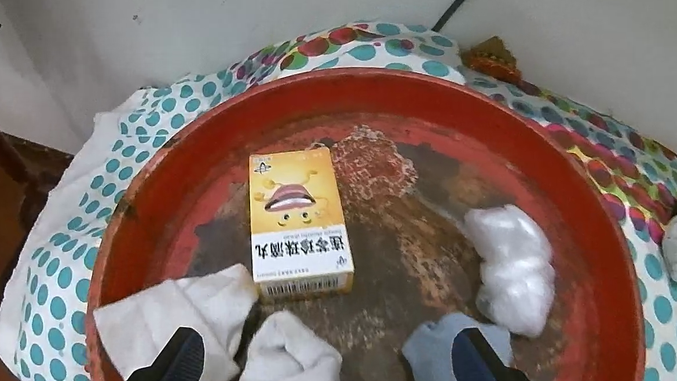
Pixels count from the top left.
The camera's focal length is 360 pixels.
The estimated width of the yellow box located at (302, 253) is 0.05 meters.
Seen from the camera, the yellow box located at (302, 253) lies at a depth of 0.18 meters.
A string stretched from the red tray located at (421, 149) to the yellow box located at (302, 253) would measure 0.14 meters.
